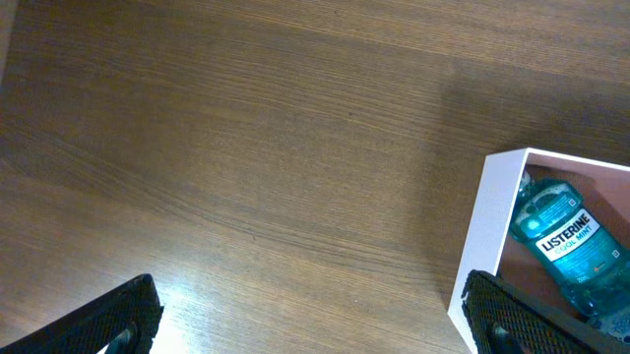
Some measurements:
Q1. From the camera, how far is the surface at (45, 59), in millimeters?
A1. 461

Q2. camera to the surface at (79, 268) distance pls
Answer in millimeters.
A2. 446

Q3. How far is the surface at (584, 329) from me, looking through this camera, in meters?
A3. 0.06

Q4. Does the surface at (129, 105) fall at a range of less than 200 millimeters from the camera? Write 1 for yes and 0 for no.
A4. 0

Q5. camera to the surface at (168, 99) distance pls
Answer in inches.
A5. 17

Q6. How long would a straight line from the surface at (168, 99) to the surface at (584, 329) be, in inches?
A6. 18

